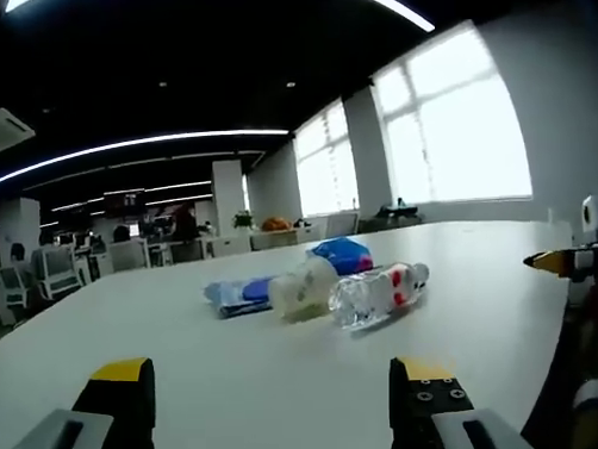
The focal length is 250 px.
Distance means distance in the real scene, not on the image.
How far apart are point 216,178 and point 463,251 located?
4.898m

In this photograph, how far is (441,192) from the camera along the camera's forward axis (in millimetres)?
2321

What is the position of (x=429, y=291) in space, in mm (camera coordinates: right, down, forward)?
(212, 103, 359)

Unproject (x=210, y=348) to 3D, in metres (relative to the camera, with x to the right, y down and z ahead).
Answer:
(-0.101, 0.142, 0.254)

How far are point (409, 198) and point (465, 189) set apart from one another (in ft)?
2.444

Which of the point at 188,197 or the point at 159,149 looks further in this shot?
the point at 188,197

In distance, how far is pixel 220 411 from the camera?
145 millimetres

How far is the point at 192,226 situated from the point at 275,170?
2941 mm

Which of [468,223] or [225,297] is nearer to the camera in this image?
[225,297]

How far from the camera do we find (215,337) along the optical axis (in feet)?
0.933

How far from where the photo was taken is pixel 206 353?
0.793ft

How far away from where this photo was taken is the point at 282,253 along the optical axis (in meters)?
1.040

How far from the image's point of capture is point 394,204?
2.811m

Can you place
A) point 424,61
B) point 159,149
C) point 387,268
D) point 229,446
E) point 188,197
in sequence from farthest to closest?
1. point 188,197
2. point 159,149
3. point 424,61
4. point 387,268
5. point 229,446

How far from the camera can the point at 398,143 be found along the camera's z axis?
2.747 m

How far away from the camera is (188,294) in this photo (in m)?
0.495

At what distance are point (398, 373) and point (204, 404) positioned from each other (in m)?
0.155

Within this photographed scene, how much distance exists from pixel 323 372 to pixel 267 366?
56 millimetres

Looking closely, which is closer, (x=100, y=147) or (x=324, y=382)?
(x=324, y=382)

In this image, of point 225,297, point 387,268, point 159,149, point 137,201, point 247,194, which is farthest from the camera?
point 247,194

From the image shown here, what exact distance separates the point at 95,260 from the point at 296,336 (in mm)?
3089

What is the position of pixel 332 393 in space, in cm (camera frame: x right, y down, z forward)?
(2.9, 12.9, 16.3)

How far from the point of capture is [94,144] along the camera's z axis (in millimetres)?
2952
